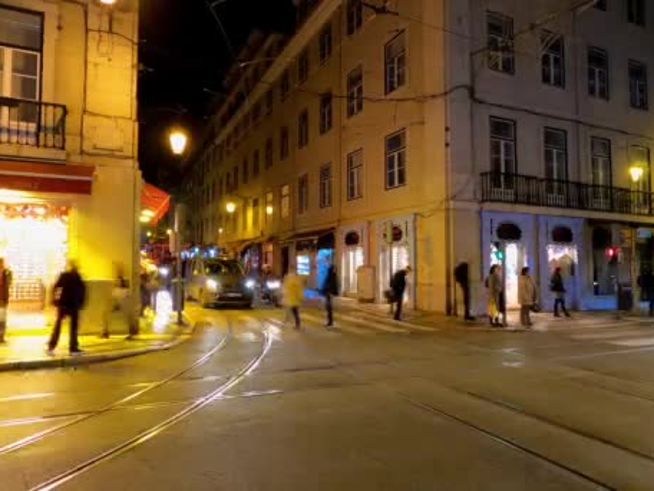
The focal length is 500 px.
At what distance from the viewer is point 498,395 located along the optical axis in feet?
22.4

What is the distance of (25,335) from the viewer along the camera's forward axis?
10962 mm

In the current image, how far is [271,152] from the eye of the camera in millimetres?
34199

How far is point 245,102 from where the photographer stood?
39.2 metres

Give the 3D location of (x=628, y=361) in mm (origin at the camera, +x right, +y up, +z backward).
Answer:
(5600, -2150, -9654)

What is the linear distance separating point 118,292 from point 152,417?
618 centimetres

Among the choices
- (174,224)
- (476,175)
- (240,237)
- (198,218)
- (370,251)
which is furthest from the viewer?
(198,218)

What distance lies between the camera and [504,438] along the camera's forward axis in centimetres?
507

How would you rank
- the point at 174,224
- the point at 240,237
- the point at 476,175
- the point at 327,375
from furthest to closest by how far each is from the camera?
the point at 240,237
the point at 476,175
the point at 174,224
the point at 327,375

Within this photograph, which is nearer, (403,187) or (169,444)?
(169,444)

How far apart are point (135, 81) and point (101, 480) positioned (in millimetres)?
10998

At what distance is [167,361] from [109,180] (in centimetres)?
521

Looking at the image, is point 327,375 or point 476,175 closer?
point 327,375

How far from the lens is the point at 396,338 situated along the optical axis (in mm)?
12321

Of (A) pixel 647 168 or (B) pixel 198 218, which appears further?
(B) pixel 198 218

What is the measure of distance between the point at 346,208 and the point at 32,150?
1556 centimetres

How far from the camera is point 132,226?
39.4 feet

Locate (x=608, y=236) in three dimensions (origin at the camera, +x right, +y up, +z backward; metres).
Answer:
(11.66, 0.39, -21.48)

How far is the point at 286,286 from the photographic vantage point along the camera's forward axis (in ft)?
46.0

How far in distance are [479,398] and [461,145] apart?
1318 centimetres

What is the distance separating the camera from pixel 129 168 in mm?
12077

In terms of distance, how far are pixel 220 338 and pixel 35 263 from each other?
5424 millimetres

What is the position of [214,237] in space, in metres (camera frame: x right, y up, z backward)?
(-10.69, 0.75, -46.57)
